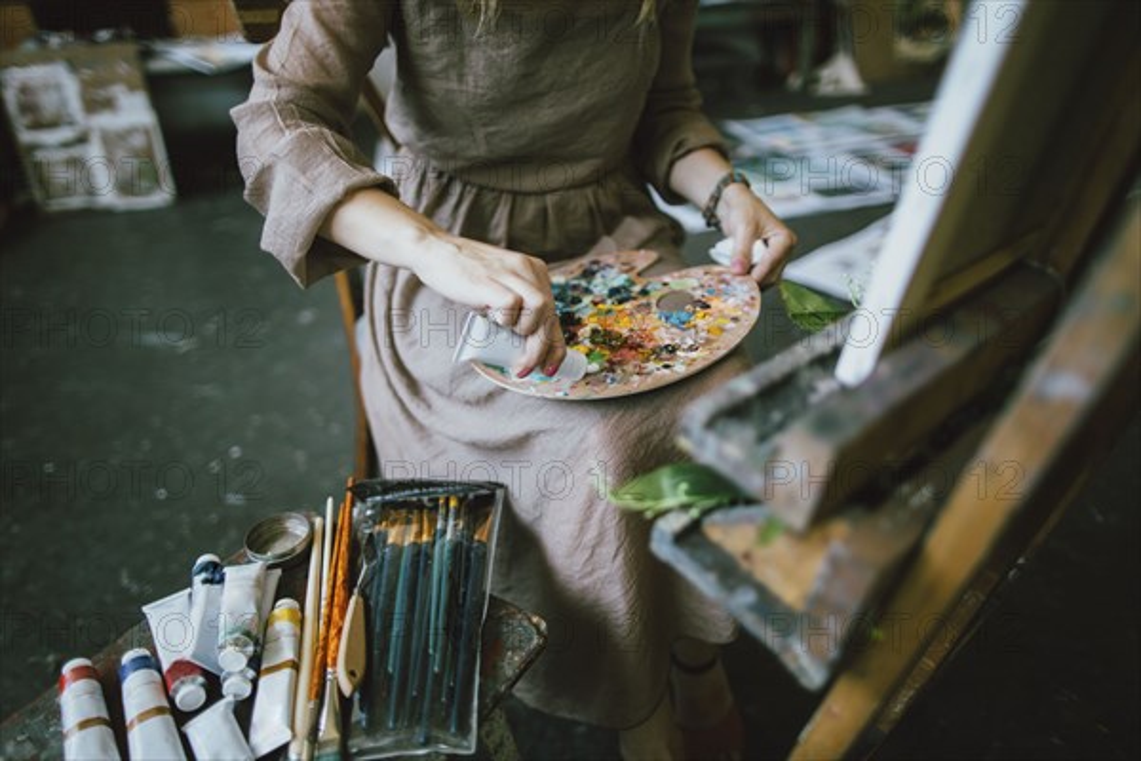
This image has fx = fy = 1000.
The paint tube at x=276, y=680 sits 946 millimetres from the camera.
The distance between the lens and the wooden palette is 1131 millimetres.
The real-world distance between the wooden palette at x=639, y=324 and the paint tube at x=276, y=680 is approximately 530 millimetres.
Comparing how far the paintbrush at x=324, y=617 and point x=529, y=44 are from the camera, the farther is point x=529, y=44.
The paintbrush at x=324, y=617 lies at a distance from point x=529, y=44 of about 677 millimetres.
